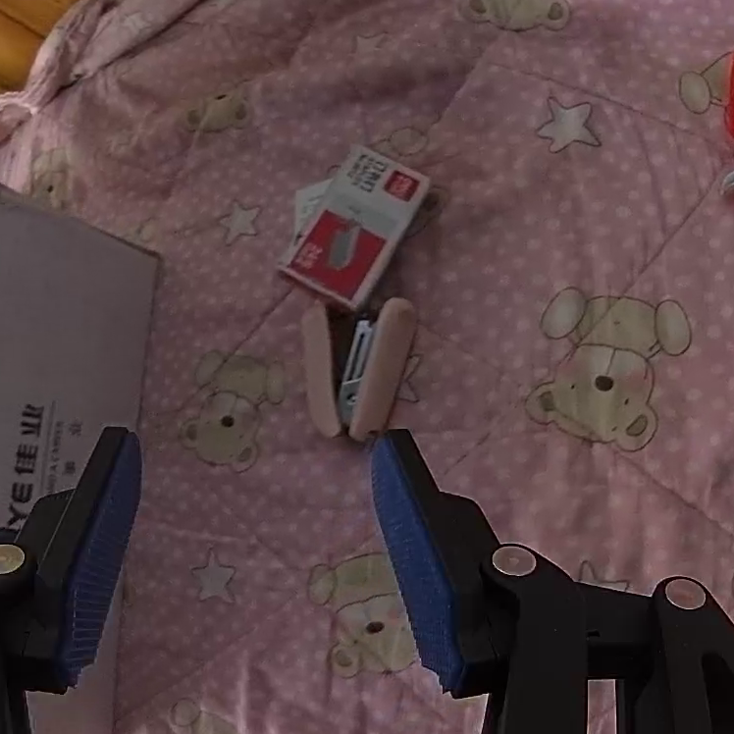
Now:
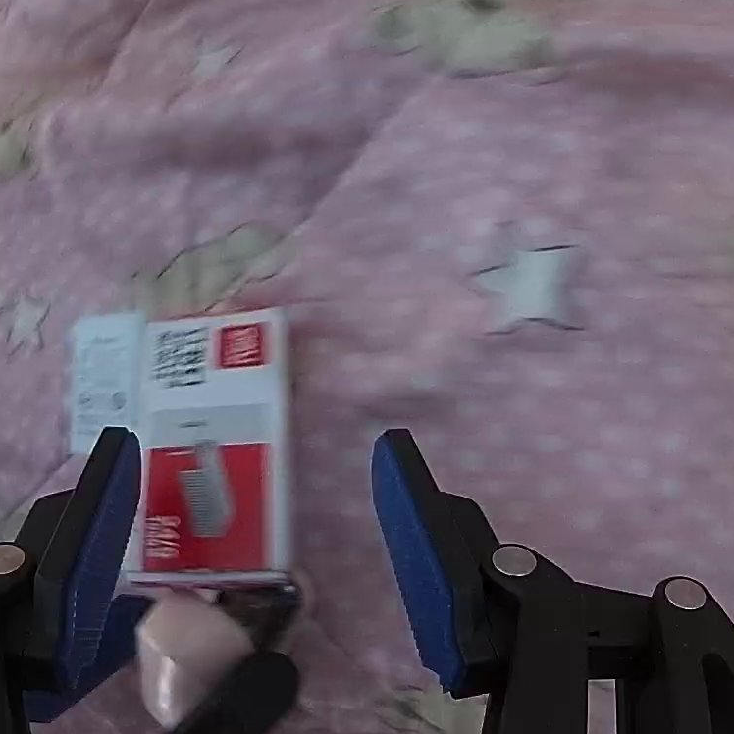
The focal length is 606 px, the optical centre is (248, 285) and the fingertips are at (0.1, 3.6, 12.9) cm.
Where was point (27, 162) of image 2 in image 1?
[242, 115]
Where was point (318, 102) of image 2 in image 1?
[439, 51]
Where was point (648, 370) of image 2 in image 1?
[643, 158]
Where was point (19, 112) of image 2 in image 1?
[227, 89]
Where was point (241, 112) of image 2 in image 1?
[396, 60]
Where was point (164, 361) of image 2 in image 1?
[356, 169]
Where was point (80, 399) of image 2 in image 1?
[302, 236]
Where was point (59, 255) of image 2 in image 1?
[267, 174]
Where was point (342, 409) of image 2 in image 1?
[474, 210]
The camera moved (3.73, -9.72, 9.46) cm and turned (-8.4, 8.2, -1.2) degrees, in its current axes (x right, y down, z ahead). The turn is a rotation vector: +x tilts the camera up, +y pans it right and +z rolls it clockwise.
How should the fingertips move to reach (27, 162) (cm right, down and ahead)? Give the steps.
Match in image 1: (242, 115)
Lens distortion: noticeable, but triangulation still works here
Without the rotation = (242, 115) rotated by (8.4, -8.2, 1.2) degrees = (156, 10)
Shift in y = 10 - 162 = -152 px
Pixels from centre = 10 - 285 = -275 px
Depth = (focal length · move down - pixels from centre · move ahead) / shift = (606 · (-9.72) - (-275) · 9.46) / (-152) = (-5890.32 - (-2601.5)) / (-152) = -3288.82 / (-152) = 21.6 cm
Right of the camera ≈ -8.4 cm
Down from the camera ≈ -4.7 cm
From the fingertips = (right, down, depth) - fingertips = (-8.4, -4.7, 21.6) - (0.1, 3.6, 12.9) = (-8.5, -8.3, 8.7) cm
Would closing now pinch that exact spot? no
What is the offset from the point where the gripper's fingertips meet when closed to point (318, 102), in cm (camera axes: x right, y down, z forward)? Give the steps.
Match in image 1: (439, 51)
Lens distortion: too large to triangulate
Depth by eye ≈ 16.1 cm
Right of the camera ≈ 1.9 cm
Down from the camera ≈ -5.1 cm
From the fingertips = (right, down, depth) - fingertips = (1.9, -5.1, 16.1) - (0.1, 3.6, 12.9) = (1.8, -8.7, 3.2) cm
Would closing now pinch that exact spot? no
